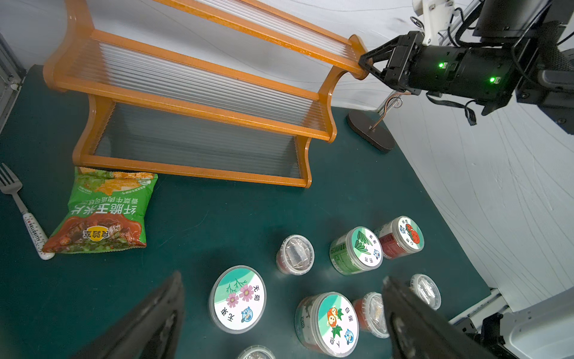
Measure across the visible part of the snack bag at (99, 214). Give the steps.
Physical size ≈ 14.0 cm
Opposite edges: (96, 252), (103, 170)
Size in pixels = √((103 − 96)² + (252 − 170)²) = 82 px
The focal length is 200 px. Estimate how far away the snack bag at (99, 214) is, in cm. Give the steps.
Distance from the camera = focal length × physical size / size in pixels = 200 × 14.0 / 82 = 34.1 cm
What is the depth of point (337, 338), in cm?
31.9
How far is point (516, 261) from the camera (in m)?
0.592
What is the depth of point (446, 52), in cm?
25.7
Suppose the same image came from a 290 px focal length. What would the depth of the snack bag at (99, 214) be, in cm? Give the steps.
Distance from the camera = focal length × physical size / size in pixels = 290 × 14.0 / 82 = 49.5 cm
